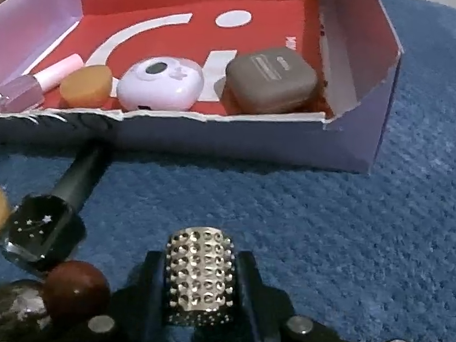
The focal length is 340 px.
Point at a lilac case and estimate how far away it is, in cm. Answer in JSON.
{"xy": [161, 84], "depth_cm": 18.6}
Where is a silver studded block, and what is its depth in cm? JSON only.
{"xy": [203, 274], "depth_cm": 10.5}
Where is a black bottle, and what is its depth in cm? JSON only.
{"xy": [56, 217], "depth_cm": 13.8}
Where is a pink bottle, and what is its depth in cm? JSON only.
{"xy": [33, 86], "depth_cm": 22.1}
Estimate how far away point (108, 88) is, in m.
0.21
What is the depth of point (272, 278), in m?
0.13
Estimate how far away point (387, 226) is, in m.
0.13
